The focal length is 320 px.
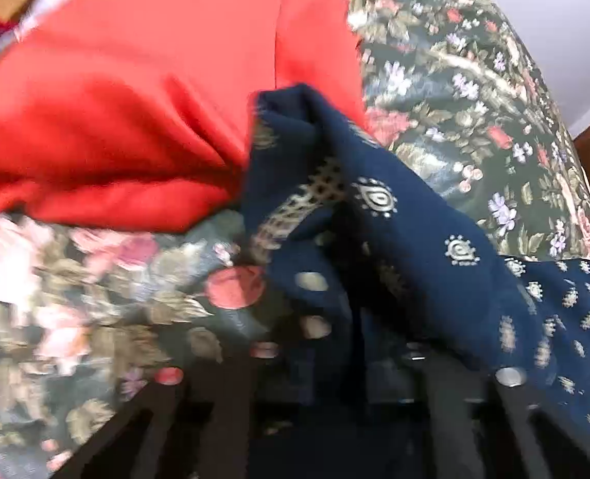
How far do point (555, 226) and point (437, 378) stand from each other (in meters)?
0.185

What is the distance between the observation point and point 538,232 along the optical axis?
0.164 meters

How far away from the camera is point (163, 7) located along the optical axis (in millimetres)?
151

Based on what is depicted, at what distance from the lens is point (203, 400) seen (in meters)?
0.069

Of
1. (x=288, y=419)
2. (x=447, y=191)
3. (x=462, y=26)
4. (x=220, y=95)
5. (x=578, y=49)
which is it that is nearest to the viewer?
(x=288, y=419)

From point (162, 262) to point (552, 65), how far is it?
1950 mm

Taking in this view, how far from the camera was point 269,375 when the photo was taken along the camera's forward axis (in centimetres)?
7.8

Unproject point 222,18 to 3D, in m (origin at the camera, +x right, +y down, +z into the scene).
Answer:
(-0.049, -0.130, 0.153)

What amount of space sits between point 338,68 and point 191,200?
0.316 feet

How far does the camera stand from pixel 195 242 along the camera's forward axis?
0.158m

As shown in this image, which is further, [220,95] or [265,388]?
[220,95]

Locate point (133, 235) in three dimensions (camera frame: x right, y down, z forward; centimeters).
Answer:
(-8.6, 0.0, 15.2)

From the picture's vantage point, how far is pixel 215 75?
13.6 centimetres

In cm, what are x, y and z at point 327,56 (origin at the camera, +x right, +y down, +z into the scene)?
(1.4, -9.2, 14.0)

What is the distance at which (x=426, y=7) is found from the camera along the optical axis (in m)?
0.294

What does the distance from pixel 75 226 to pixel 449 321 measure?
181mm

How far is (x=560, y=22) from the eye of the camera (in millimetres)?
826

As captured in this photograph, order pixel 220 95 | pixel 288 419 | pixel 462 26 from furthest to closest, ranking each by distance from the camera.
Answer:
pixel 462 26, pixel 220 95, pixel 288 419

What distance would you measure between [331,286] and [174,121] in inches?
3.64

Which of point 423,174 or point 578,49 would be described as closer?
point 423,174

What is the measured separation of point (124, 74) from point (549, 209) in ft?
0.892

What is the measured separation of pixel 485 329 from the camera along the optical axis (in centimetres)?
8.1

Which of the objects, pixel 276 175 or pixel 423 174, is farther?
pixel 423 174
